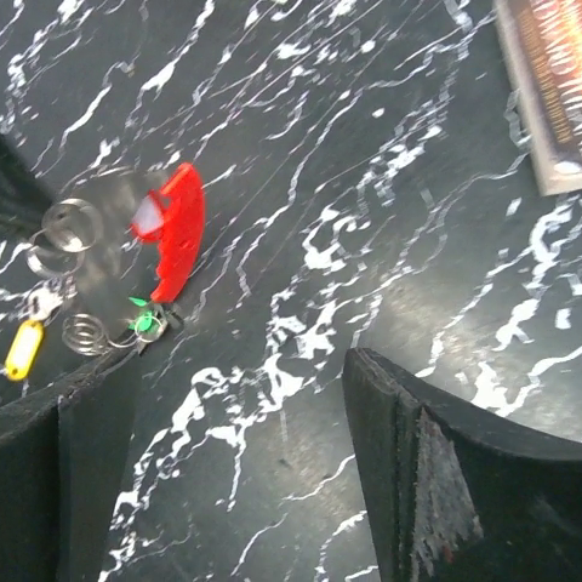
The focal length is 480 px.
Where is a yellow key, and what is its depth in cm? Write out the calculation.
Position in the image: (28, 338)
Opposite edges: (11, 378), (35, 321)
Apparent size = √((35 - 11)² + (378 - 321)²) = 62 px
Actual size ≈ 4.8 cm
Distance from the camera = focal length × actual size / apparent size = 480 × 4.8 / 62 = 37.2 cm
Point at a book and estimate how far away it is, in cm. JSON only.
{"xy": [570, 49], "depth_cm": 26.3}
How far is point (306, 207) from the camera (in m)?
0.32
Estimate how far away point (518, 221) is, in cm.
27.4
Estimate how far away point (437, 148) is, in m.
0.29
